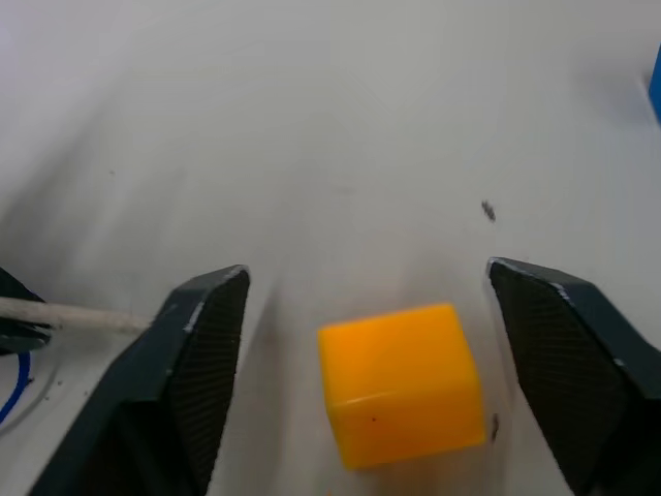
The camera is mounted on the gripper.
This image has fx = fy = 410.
Query: Planning a pinch grasp on the yellow block at (x=402, y=379): how wide is it? Roughly is fine.
Result: 0.03 m
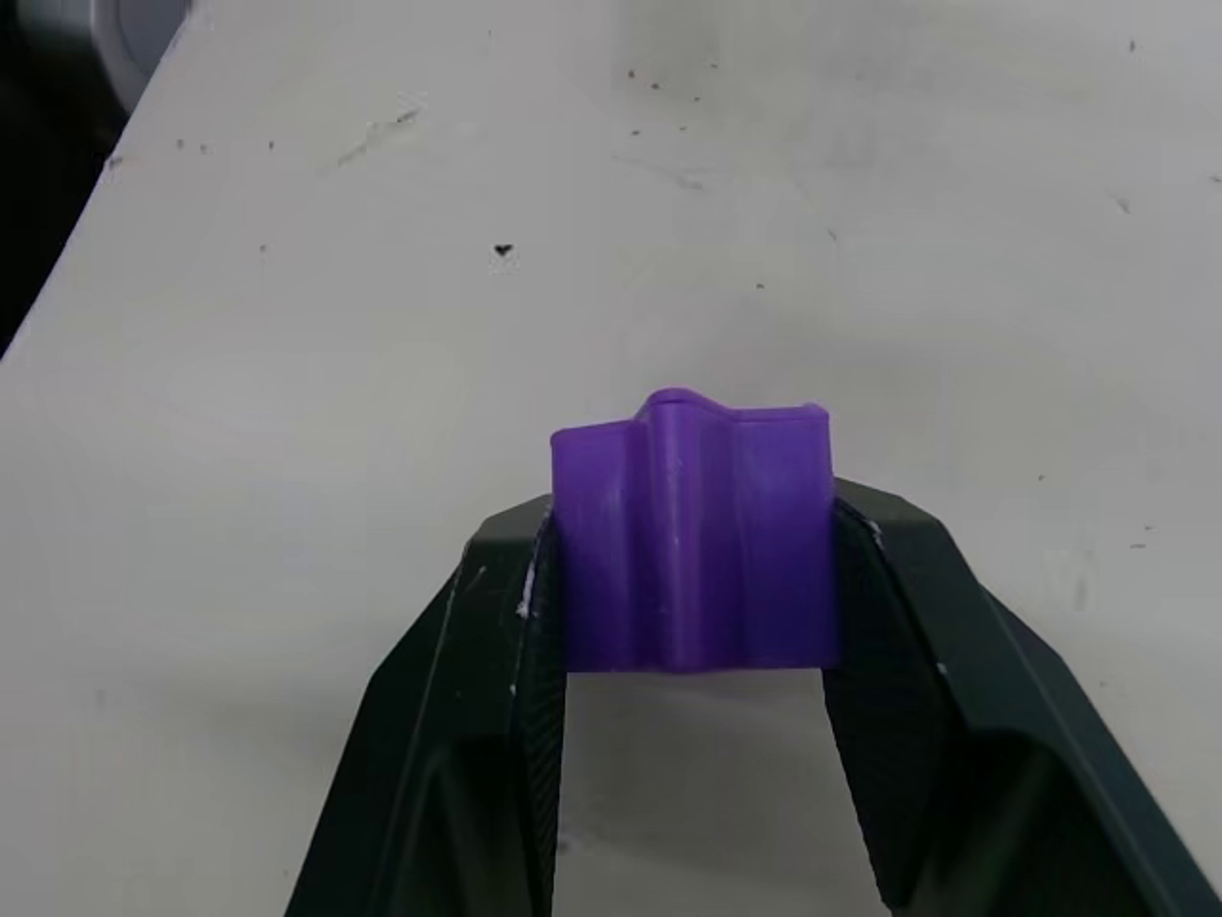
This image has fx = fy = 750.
Query: Planning a pinch grasp on the purple block at (x=692, y=537): how wide is it? Roughly is fine.
Result: 0.03 m
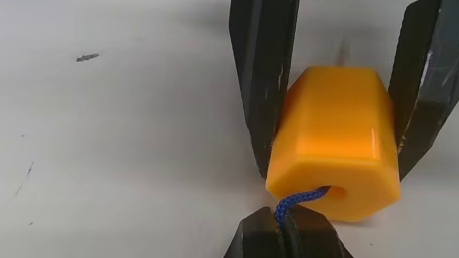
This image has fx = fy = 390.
Query: Planning a pinch grasp on the small yellow plastic cube at (x=333, y=147): how wide is it? Roughly is fine.
Result: 0.03 m
